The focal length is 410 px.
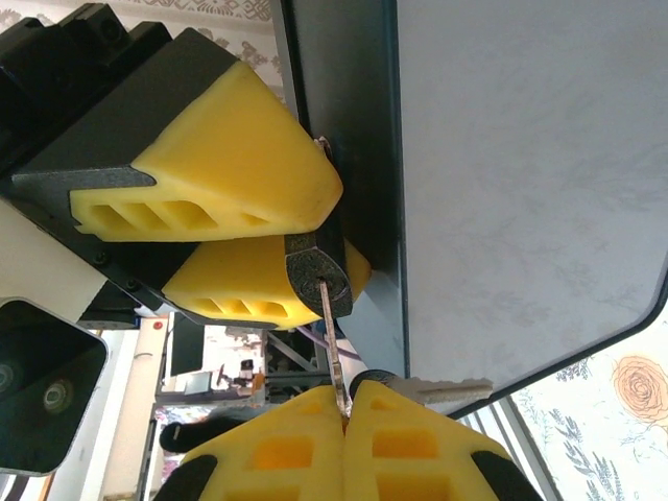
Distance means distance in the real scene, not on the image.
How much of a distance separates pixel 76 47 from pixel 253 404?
3.668 metres

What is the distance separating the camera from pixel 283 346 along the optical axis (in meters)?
3.857

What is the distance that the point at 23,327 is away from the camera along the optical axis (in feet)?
0.374

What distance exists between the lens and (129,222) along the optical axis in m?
0.098

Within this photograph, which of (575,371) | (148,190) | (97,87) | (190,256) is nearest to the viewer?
(148,190)

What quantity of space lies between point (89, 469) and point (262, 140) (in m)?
4.647

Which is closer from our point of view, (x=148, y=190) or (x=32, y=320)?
(x=148, y=190)

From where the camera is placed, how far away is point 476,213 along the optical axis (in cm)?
11.1

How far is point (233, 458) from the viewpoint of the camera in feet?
0.203

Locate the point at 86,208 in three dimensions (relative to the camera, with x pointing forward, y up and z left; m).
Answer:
(0.096, 0.010, 0.059)

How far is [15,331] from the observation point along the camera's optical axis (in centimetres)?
11.2

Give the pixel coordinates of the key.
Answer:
[332, 346]

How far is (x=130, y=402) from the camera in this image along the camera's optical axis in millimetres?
4094

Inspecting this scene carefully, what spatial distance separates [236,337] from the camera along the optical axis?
4.048 metres

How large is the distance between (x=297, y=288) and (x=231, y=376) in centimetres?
396.7

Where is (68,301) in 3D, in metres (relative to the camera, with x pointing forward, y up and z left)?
(0.129, -0.016, 0.086)

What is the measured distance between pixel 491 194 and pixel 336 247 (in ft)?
0.157

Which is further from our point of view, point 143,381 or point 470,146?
point 143,381
